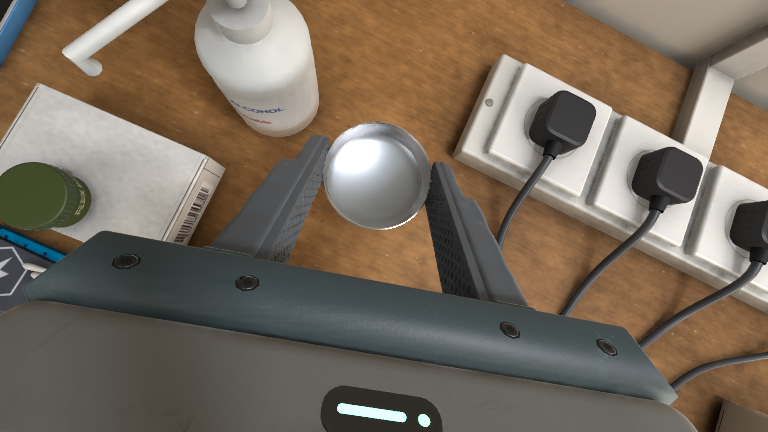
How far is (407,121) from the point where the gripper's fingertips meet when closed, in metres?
0.104

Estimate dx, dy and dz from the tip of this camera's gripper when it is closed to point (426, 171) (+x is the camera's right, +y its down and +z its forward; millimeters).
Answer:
(29, 2, 0)

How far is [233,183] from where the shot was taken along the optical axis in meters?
0.270

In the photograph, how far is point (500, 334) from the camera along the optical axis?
7.5 centimetres

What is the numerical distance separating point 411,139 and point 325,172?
5.5 centimetres

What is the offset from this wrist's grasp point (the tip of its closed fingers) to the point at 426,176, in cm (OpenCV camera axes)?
(2.9, 0.5, 0.0)

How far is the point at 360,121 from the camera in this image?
28.7cm

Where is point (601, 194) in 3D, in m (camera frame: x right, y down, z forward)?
(0.173, -0.017, 0.270)

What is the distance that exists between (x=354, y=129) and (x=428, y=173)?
0.051 metres

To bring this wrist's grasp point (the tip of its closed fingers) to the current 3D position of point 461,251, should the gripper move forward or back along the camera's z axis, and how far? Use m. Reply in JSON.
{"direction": "back", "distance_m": 0.081}

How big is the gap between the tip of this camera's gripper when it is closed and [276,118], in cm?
8.7

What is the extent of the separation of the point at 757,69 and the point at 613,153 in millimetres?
166

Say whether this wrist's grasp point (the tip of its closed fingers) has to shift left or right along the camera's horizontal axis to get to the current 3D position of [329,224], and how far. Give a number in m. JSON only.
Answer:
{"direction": "left", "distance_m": 0.041}

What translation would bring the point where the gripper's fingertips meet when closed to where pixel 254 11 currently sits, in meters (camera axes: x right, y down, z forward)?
(-0.062, -0.074, -0.035)

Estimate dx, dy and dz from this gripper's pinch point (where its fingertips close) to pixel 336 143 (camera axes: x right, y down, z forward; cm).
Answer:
(-2.5, -1.3, -0.8)

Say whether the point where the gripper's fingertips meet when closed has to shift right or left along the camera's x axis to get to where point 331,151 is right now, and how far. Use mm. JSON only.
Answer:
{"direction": "left", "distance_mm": 28}

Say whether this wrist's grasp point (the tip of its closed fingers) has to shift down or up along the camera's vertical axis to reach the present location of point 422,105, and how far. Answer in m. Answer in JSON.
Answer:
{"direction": "up", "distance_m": 0.067}

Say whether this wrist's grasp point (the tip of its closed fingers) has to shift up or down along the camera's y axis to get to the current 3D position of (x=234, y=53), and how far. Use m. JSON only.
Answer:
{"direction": "up", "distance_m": 0.058}

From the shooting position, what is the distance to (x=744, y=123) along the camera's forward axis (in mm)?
334

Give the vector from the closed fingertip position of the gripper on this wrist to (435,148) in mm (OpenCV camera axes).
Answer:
(48, -29, 87)
